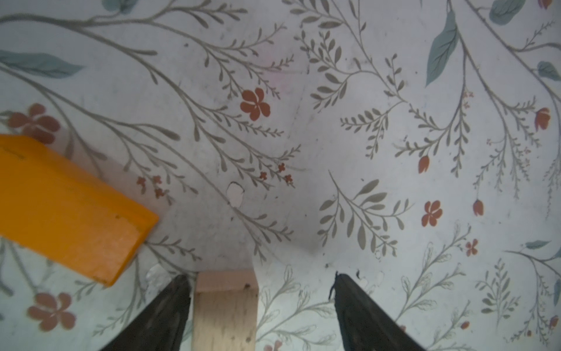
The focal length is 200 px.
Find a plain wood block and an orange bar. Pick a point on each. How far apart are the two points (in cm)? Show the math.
Plain wood block: at (225, 310), depth ≈ 8.8 cm
Orange bar: at (70, 206), depth ≈ 7.2 cm
Difference in the image plane ≈ 7.0 cm
Depth difference = 8.8 - 7.2 = 1.6 cm
Straight-line distance = √(difference in the image plane² + depth difference²) = √(7.0² + 1.6²) = 7.2 cm
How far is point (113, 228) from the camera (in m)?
0.076
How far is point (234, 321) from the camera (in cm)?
8.9
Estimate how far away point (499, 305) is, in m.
0.149
